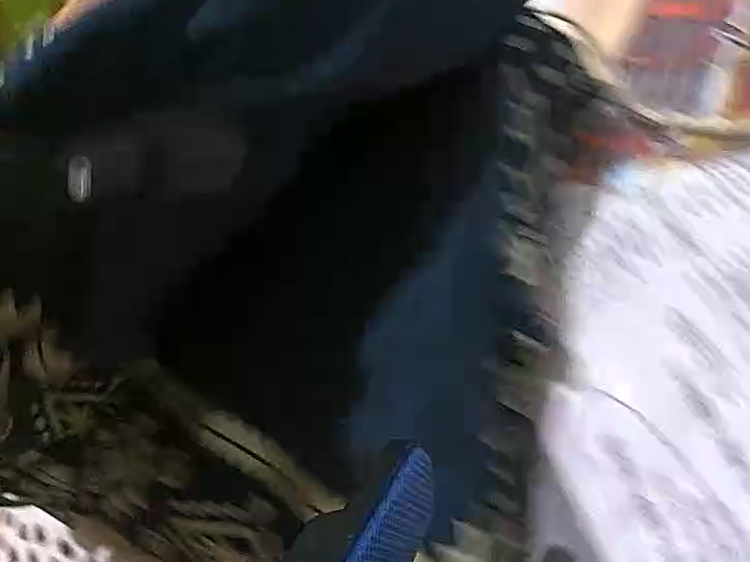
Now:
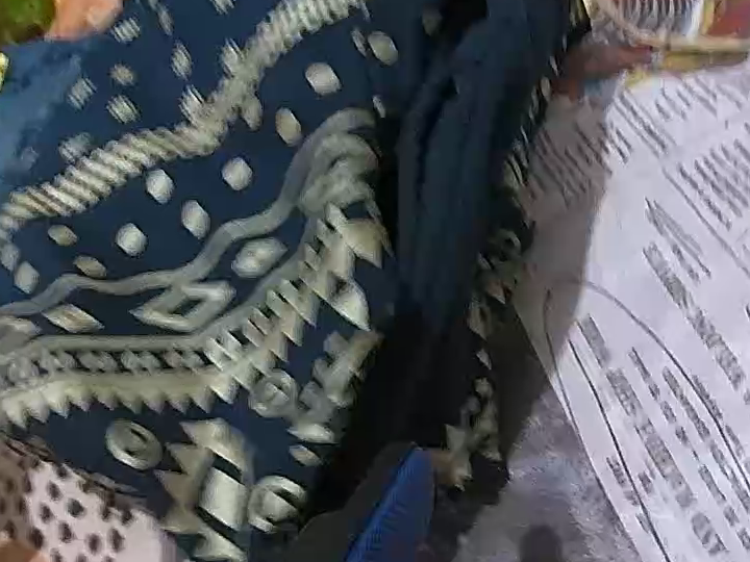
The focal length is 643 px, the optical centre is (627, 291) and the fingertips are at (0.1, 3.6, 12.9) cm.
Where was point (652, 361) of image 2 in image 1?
[671, 477]
